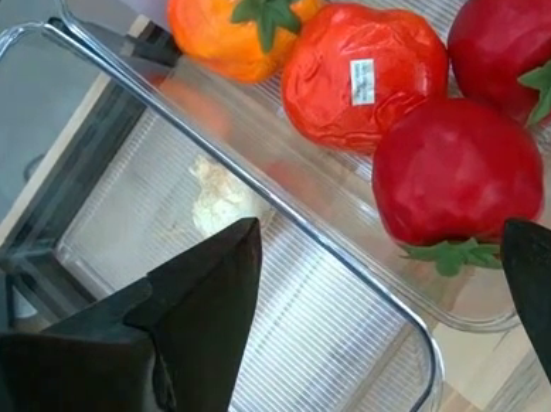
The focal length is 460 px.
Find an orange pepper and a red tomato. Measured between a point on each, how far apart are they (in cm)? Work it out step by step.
Orange pepper: at (244, 0), depth: about 21.5 cm
Red tomato: at (367, 64), depth: about 20.2 cm
Gap in the image plane: about 6.6 cm
Depth gap = 21.5 - 20.2 = 1.3 cm
Total distance = sqrt(gap in the image plane^2 + depth gap^2) = sqrt(6.6^2 + 1.3^2) = 6.7 cm
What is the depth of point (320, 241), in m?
0.166
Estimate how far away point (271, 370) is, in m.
0.267
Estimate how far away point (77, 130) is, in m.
0.296
